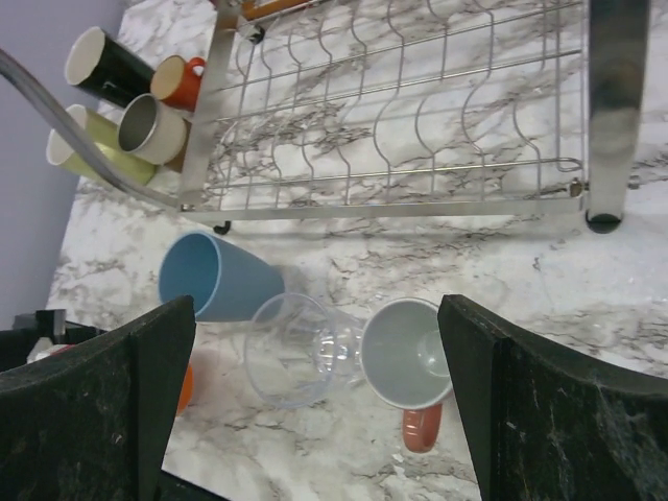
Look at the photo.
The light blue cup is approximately 0.097 meters in width.
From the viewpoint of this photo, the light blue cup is 0.343 meters away.
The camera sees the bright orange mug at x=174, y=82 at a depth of 0.514 meters.
